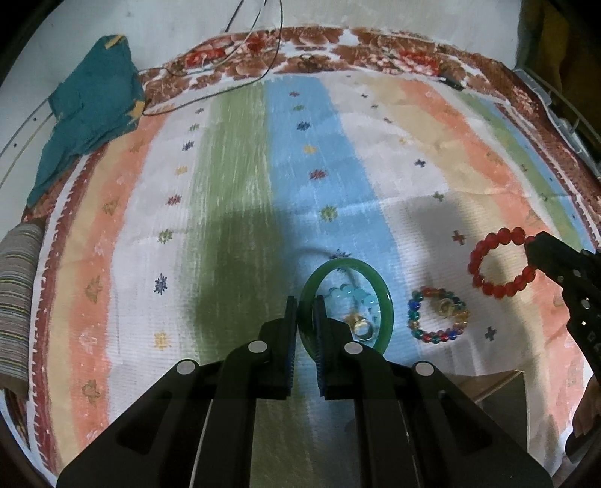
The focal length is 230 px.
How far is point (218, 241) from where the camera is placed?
0.230 m

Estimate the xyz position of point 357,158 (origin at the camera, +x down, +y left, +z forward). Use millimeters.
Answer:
(-116, -69, 280)

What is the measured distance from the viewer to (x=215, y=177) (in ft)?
0.902

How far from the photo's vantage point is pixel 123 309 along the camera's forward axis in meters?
0.191

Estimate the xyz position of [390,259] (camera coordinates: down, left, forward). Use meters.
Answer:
(0.012, -0.083, 0.214)

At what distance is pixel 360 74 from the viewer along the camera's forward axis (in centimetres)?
43.4

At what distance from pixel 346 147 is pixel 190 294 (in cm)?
26.4

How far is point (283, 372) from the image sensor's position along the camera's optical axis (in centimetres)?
6.6

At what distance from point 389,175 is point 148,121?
51.9cm

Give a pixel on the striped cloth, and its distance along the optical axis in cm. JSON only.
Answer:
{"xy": [233, 187], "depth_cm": 26.5}

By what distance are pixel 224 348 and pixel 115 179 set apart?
356 mm

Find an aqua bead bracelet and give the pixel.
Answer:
(351, 292)

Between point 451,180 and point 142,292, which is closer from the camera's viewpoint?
point 142,292

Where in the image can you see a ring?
(363, 327)

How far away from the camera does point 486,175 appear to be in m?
0.268

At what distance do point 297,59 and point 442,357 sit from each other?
2.283 ft

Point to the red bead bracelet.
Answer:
(499,263)

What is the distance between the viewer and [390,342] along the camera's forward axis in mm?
180

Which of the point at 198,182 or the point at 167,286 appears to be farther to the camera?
the point at 198,182

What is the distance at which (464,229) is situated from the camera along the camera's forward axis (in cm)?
22.4

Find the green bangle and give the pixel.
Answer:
(386, 297)

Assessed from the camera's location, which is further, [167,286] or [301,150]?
[301,150]

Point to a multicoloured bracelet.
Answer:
(437, 315)
